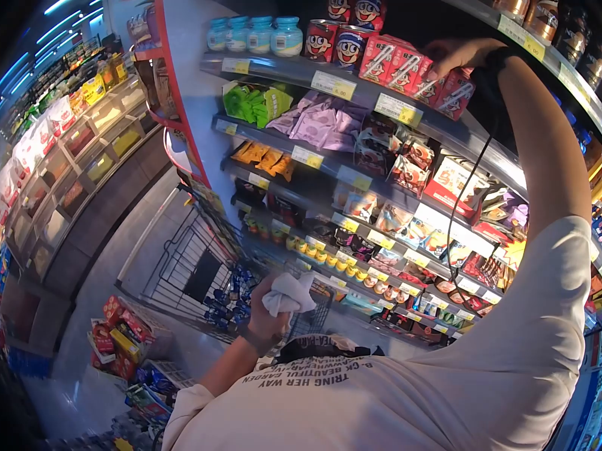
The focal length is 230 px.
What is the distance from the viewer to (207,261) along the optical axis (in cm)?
99.9

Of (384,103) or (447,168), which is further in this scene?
(447,168)

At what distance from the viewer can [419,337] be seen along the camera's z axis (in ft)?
3.961

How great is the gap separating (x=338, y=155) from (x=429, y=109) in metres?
0.263

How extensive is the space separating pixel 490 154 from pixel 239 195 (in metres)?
0.933

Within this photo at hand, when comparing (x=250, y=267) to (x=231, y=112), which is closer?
(x=231, y=112)

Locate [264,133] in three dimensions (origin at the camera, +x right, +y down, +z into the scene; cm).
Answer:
(-10.5, -25.3, 59.8)

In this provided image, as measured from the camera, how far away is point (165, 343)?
47.14 inches

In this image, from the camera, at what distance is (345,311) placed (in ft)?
4.550

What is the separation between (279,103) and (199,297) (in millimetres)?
876

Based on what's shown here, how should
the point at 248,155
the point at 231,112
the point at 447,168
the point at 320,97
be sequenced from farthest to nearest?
the point at 248,155, the point at 231,112, the point at 320,97, the point at 447,168

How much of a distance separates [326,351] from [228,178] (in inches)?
29.16

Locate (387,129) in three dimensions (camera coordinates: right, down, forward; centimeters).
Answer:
(22.7, -25.9, 54.8)

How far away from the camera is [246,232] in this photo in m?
1.226

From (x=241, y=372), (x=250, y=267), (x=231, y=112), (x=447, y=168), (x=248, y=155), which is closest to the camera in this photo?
(x=241, y=372)

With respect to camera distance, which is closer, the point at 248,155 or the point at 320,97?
the point at 320,97

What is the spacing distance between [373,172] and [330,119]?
18.2 centimetres

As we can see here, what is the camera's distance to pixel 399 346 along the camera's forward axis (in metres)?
1.351

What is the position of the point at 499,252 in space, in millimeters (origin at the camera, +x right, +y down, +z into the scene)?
(518, 69, 438)

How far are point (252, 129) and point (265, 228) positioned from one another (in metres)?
0.579

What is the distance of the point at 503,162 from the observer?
0.292 m

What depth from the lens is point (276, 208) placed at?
897 millimetres

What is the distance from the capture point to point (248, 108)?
0.572 metres
